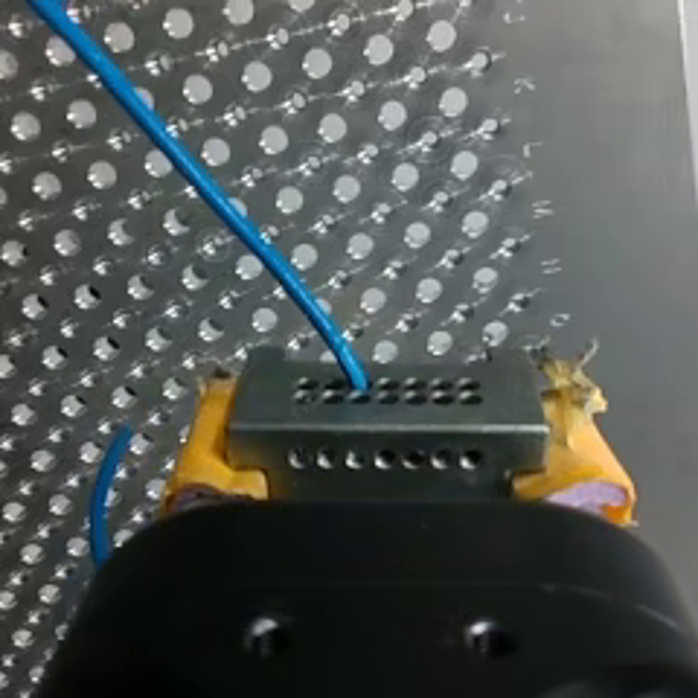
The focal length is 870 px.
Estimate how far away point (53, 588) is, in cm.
37.5
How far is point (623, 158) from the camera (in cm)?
31.0
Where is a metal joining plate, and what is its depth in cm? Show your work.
Location: (431, 437)
Endpoints: (231, 424), (545, 427)
Apparent span = √((545 − 231)² + (427 − 424)²) = 314 px
Real span ≈ 4.4 cm
Depth = focal length × real span / apparent span = 870 × 4.4 / 314 = 12.2 cm
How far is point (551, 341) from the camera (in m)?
0.335
